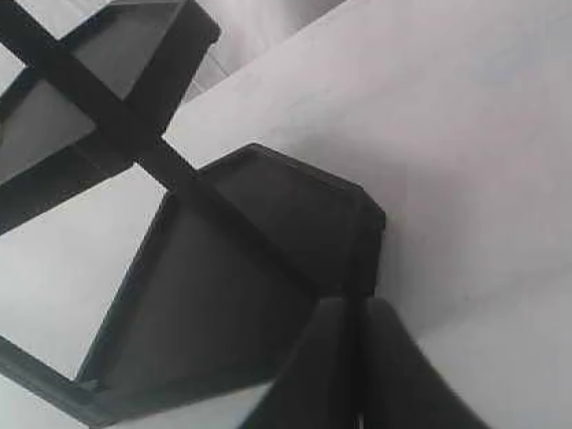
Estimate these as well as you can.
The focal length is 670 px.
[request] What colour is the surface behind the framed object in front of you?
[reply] The surface is a pale, whitish colour.
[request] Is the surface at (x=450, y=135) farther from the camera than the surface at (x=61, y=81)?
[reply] Yes
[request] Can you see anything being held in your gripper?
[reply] No, I can't see anything held in my gripper.
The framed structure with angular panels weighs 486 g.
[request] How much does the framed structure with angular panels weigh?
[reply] 486 g
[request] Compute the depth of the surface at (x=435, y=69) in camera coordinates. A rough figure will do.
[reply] 20 inches
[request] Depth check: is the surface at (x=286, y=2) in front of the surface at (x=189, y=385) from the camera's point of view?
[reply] No
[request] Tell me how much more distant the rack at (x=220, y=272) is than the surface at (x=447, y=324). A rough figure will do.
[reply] 5 inches
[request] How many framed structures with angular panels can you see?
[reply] Just one
